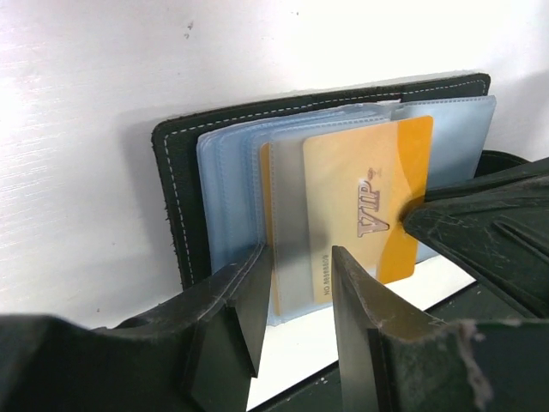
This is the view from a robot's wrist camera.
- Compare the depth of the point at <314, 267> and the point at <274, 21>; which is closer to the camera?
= point at <274, 21>
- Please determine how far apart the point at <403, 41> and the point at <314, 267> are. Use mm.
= 100
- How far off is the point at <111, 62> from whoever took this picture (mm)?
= 108
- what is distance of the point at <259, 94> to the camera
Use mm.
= 130
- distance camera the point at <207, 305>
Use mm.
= 85
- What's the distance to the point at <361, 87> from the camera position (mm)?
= 146
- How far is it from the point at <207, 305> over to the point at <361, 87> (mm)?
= 105
